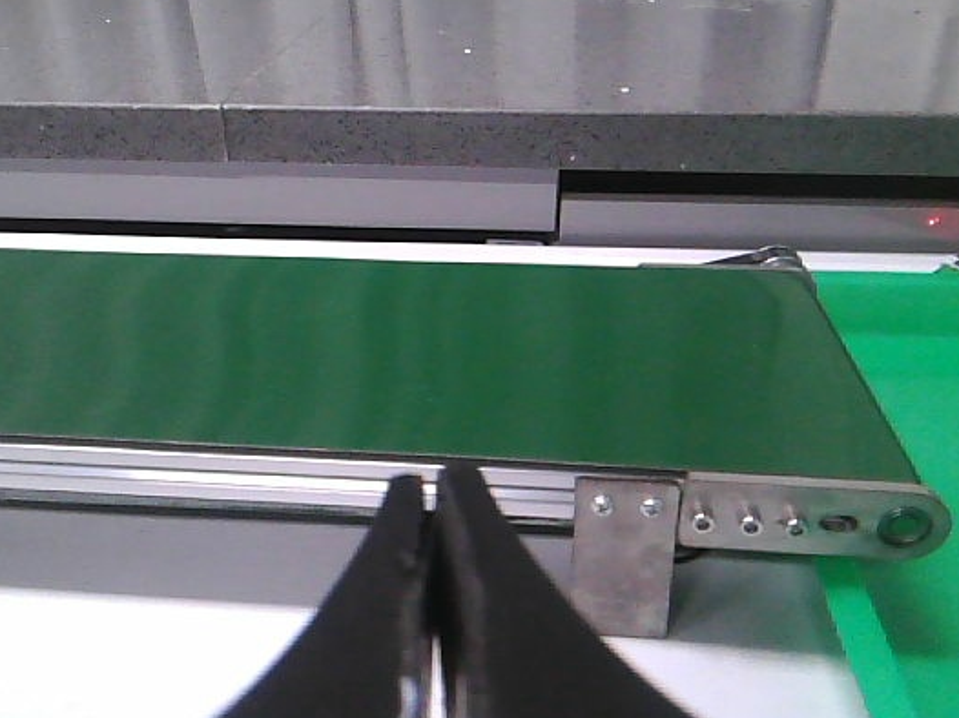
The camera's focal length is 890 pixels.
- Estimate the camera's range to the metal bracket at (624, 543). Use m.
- roughly 0.292 meters
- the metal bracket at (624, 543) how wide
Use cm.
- roughly 3.3 centimeters
